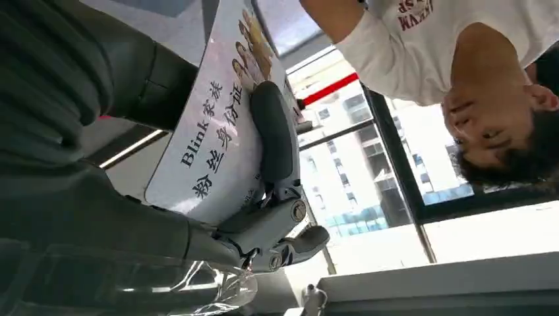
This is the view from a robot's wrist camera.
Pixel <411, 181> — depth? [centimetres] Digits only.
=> 349.9
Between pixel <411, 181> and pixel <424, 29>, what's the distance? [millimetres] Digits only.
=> 3103
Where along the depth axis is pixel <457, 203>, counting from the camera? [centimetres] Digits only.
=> 330.9
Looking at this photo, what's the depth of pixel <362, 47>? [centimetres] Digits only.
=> 73.0
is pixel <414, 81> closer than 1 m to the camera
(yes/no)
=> yes
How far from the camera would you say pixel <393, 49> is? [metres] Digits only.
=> 0.750
